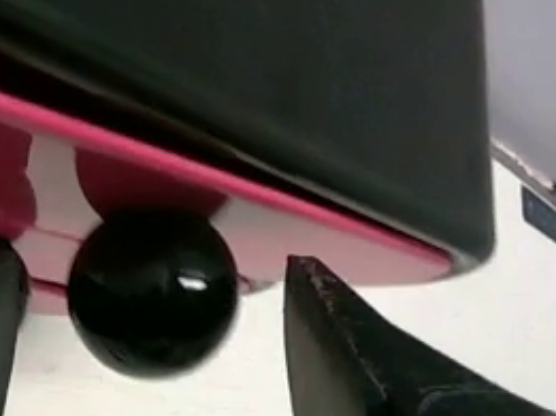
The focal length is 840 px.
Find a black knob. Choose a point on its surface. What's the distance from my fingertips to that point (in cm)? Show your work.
Where the fingertips would meet: at (147, 273), depth ~ 14.9 cm
Black knob: at (154, 293), depth ~ 13.8 cm
Forward = object depth - fingertip depth = 13.8 - 14.9 = -1.1 cm
Right of the fingertips ~ 0.1 cm
Down from the fingertips ~ 0.2 cm
Straight-line distance = sqrt(forward**2 + right**2 + down**2) = sqrt((-1.1)**2 + 0.1**2 + 0.2**2) = 1.1 cm
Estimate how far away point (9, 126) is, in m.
0.105
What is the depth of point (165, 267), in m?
0.139
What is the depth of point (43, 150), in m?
0.114
